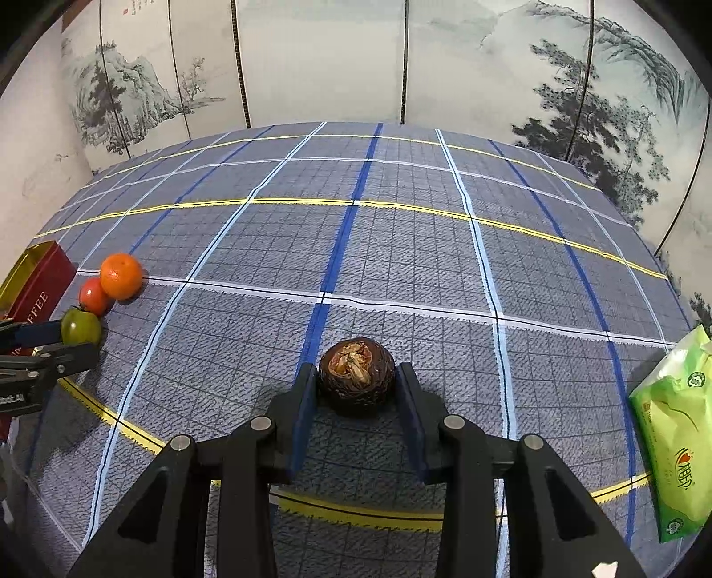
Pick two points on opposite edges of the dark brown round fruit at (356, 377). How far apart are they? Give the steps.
Physical size ≈ 3.0 cm
Opposite edges: (320, 377), (394, 377)
Size in pixels = 394 - 320 = 74 px
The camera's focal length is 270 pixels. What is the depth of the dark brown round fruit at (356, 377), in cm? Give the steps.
Distance from the camera = focal length × physical size / size in pixels = 270 × 3.0 / 74 = 10.9 cm
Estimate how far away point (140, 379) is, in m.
0.122
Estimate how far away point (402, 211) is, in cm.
21.9
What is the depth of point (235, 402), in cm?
11.9
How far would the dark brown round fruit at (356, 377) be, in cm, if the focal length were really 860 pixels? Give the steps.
Distance from the camera = focal length × physical size / size in pixels = 860 × 3.0 / 74 = 34.9 cm
